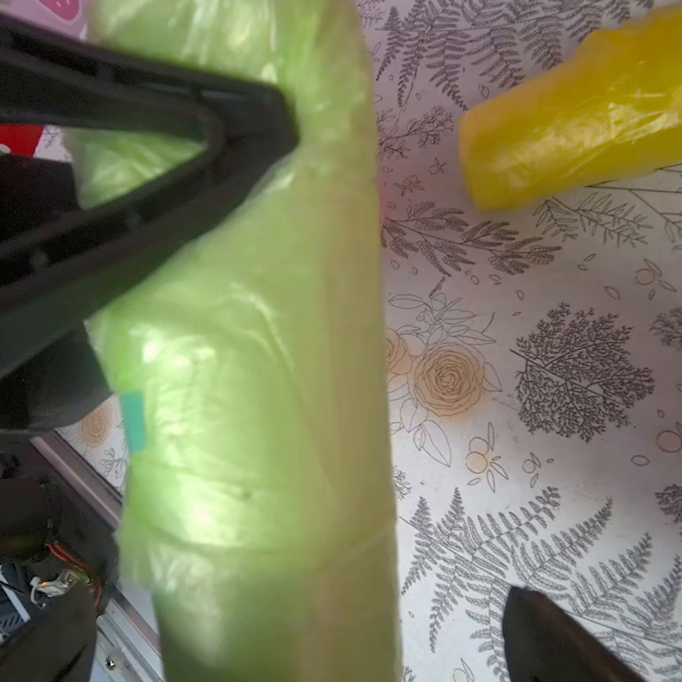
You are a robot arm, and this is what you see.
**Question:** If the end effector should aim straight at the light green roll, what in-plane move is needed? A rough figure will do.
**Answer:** left 10 millimeters, up 55 millimeters

